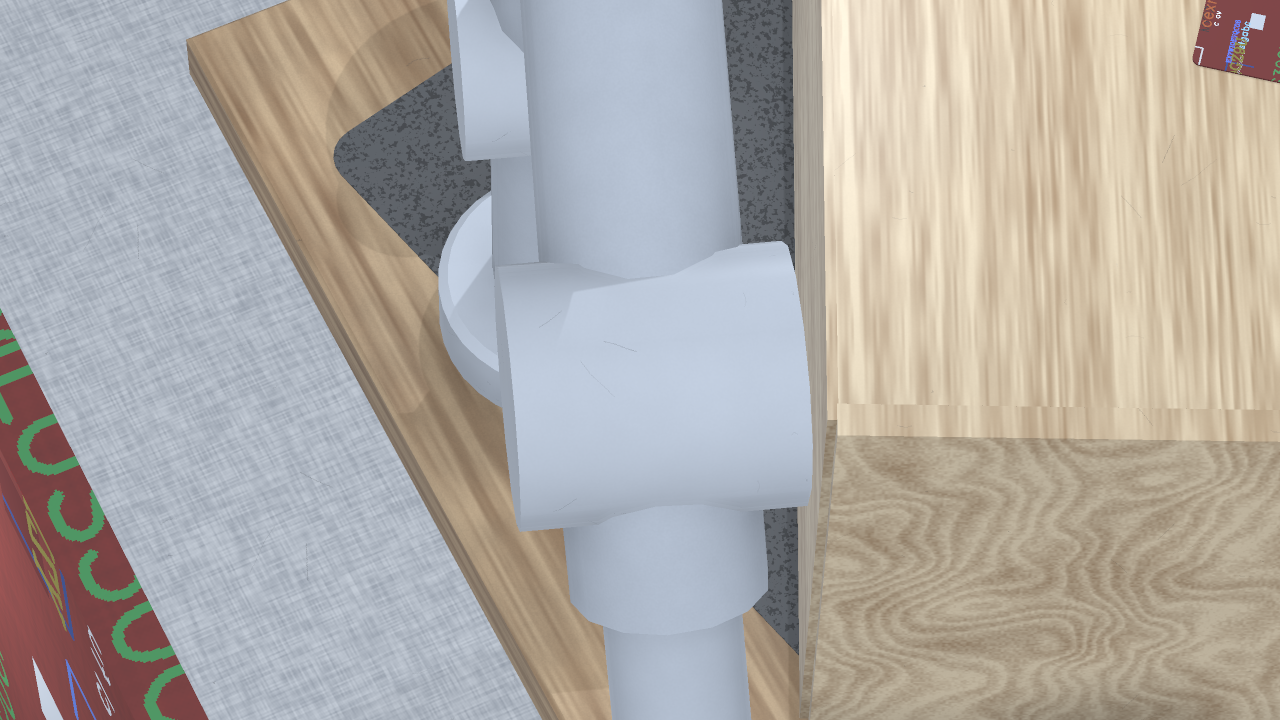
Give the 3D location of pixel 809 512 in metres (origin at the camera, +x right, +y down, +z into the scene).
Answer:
(0.065, 0.058, 1.914)

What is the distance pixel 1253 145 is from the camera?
184.5 cm

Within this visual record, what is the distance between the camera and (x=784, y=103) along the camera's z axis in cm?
212.9

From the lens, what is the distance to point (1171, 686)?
6.348 feet

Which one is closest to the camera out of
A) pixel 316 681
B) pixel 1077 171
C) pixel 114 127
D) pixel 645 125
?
pixel 645 125

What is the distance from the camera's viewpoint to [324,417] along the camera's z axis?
2.899 m

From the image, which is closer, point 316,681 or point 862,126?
point 862,126

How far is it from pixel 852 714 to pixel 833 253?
22.6 cm

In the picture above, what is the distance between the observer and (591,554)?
1529 mm

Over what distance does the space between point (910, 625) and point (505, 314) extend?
0.441 m

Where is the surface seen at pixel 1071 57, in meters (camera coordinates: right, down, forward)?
(0.161, -0.113, 1.865)

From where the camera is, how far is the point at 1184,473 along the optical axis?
1797 mm

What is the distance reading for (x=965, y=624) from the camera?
6.213 feet

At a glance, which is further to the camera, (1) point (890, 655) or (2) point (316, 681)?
(2) point (316, 681)

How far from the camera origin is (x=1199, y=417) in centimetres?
178.2

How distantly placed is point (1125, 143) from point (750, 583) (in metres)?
0.370

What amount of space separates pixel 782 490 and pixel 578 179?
0.371 feet

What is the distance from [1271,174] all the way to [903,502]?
18.3cm

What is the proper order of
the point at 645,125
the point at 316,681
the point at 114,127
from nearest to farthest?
the point at 645,125, the point at 316,681, the point at 114,127

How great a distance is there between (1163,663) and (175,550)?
1042 millimetres

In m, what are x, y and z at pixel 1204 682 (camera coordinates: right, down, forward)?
(0.219, 0.125, 1.932)

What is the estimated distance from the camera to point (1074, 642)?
1905 millimetres
